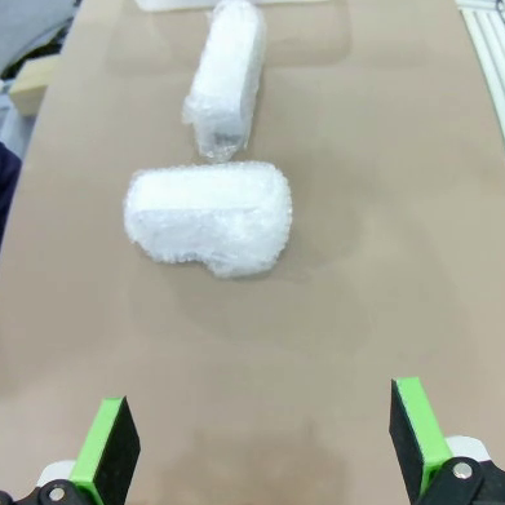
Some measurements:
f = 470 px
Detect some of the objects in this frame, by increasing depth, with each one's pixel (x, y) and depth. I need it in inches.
- bubble wrapped package: [234, 220]; 15.8 in
- cardboard box: [27, 92]; 58.7 in

